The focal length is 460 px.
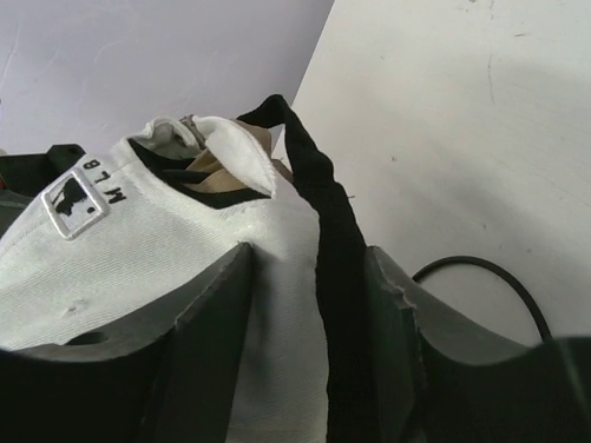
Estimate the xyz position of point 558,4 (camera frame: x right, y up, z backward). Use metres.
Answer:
(0.165, 0.137, -0.272)

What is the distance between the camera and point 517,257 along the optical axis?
26.4cm

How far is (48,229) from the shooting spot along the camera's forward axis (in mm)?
178

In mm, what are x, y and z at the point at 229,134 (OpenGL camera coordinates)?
(-27, 36, -193)

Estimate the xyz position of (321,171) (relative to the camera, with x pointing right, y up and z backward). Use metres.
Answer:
(0.010, 0.019, -0.178)

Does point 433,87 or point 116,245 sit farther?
point 433,87

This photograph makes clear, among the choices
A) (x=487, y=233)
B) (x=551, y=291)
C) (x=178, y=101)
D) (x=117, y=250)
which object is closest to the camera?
(x=117, y=250)

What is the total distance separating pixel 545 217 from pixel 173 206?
20.3cm

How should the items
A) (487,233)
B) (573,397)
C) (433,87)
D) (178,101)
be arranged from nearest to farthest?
(573,397) < (487,233) < (433,87) < (178,101)

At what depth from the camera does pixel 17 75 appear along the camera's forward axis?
1.827 ft

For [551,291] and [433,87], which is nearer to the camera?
[551,291]

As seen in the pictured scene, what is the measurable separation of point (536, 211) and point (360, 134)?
221mm

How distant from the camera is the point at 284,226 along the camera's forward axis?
0.491 ft

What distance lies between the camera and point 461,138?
0.325 metres

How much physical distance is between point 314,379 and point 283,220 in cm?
5.0

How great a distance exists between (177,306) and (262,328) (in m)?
0.056

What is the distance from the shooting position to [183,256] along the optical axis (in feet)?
0.528

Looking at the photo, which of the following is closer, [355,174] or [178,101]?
[355,174]

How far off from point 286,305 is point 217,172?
68 millimetres

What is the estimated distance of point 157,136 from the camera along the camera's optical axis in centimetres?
20.9

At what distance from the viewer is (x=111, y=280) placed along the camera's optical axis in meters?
0.163

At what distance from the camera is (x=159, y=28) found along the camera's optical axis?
57.2cm

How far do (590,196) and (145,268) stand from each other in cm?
22.0
